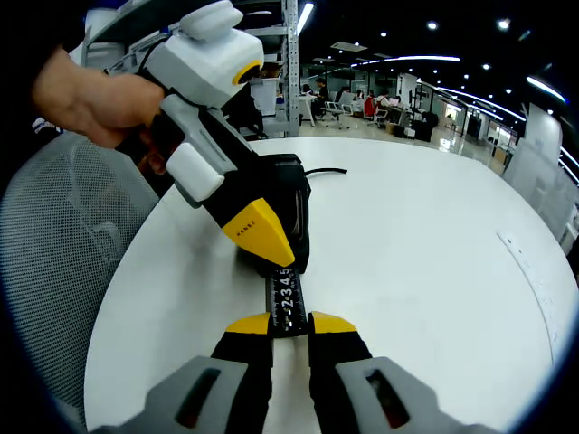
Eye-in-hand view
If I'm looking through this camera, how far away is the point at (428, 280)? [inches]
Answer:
5.8 in
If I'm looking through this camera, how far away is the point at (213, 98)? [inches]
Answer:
4.6 in
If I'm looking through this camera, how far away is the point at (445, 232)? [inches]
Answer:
7.8 in
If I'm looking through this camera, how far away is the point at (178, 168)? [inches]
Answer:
3.6 in
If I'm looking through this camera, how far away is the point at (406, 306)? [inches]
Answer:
5.2 in
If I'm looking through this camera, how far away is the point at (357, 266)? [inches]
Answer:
6.6 in
